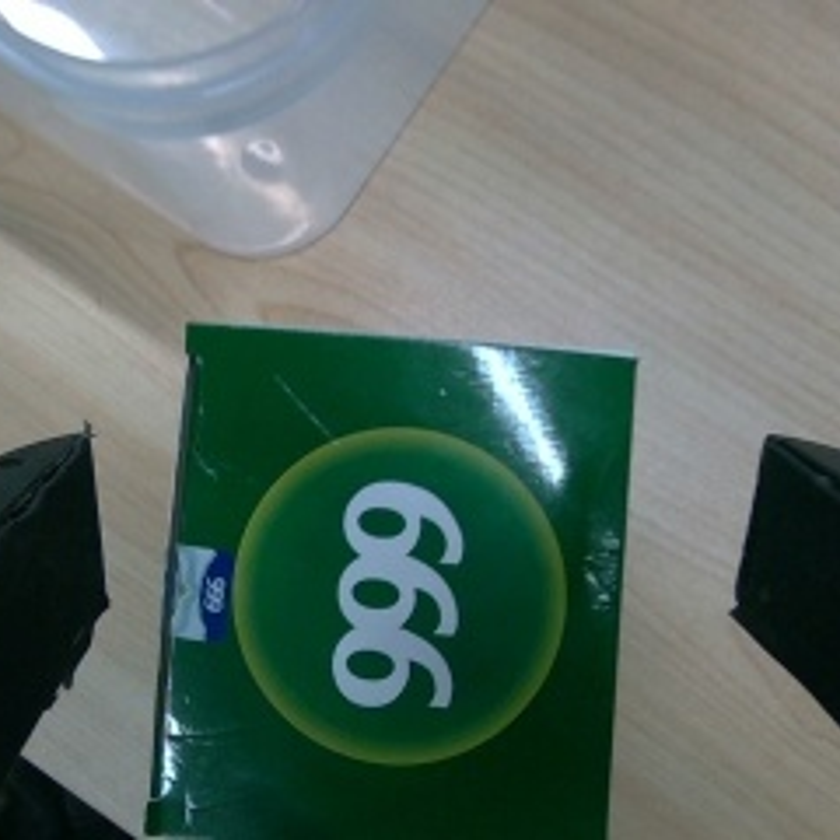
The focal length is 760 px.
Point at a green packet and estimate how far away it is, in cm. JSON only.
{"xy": [393, 603], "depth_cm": 12.3}
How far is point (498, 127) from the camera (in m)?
0.20
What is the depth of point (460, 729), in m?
0.12
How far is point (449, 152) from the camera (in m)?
0.20
